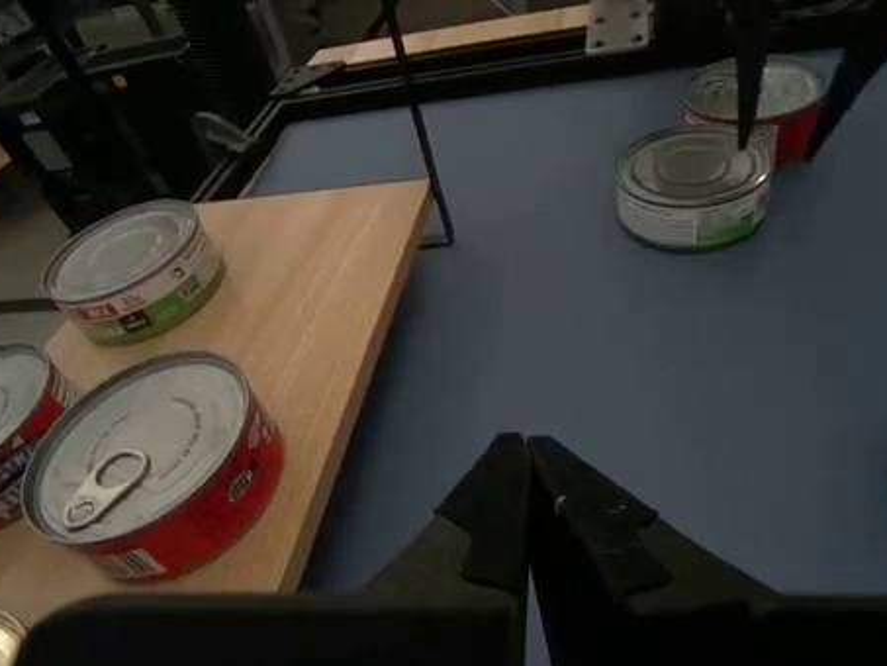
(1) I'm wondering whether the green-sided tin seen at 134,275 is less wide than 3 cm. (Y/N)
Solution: N.
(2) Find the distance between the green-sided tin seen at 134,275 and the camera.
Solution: 30.9 cm.
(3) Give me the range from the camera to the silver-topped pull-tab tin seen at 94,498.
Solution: 21.8 cm.
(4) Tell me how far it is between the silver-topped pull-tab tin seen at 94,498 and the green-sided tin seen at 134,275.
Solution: 13.2 cm.
